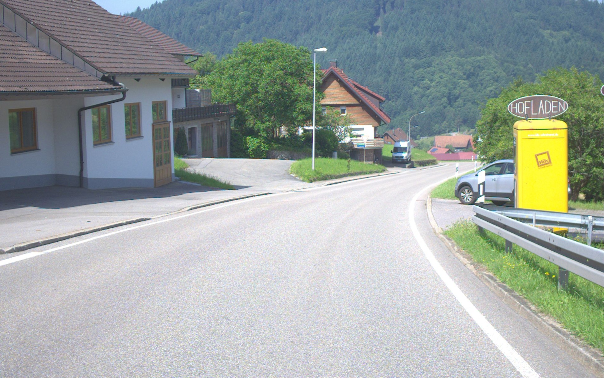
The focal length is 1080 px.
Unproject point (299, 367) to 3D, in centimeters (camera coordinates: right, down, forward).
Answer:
(-1, 138, 825)

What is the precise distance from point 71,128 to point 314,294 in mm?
28580

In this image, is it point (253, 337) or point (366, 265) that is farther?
point (366, 265)

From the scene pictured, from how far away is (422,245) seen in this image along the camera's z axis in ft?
65.8

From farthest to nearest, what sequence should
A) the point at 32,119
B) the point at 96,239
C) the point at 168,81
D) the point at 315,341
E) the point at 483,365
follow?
1. the point at 168,81
2. the point at 32,119
3. the point at 96,239
4. the point at 315,341
5. the point at 483,365

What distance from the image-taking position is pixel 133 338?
951 centimetres

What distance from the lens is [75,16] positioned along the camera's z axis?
44.3 m

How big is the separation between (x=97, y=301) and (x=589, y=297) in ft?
17.2

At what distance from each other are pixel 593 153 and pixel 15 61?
87.9ft

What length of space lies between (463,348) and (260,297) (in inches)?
145

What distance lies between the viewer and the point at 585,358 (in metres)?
8.35

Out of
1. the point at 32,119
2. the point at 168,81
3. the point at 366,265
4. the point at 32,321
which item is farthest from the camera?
the point at 168,81

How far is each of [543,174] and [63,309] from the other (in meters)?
13.1

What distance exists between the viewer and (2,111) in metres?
34.8

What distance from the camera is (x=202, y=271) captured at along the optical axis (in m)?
15.1

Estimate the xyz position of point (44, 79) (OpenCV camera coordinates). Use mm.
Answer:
(-7790, -3187, 32877)

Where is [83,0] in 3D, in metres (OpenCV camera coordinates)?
(-9.95, -8.43, 49.61)

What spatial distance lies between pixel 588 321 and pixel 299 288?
15.1 feet

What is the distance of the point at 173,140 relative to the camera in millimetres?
49983

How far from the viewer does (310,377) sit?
7788mm

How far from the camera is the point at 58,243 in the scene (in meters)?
19.1

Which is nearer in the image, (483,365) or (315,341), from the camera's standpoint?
(483,365)
